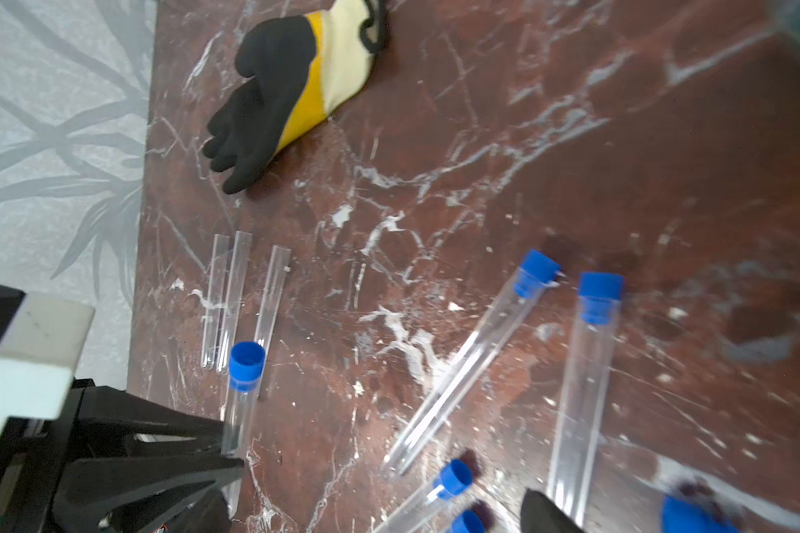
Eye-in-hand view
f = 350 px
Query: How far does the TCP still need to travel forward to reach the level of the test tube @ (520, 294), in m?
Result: About 0.091 m along the axis.
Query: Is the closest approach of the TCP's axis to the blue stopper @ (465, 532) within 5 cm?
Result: no
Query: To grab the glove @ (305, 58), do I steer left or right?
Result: Left, that's it.
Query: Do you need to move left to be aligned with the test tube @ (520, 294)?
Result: no
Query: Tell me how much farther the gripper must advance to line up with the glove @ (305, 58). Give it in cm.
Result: Looks like 27.2 cm.
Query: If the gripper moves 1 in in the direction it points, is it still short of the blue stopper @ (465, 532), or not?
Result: yes
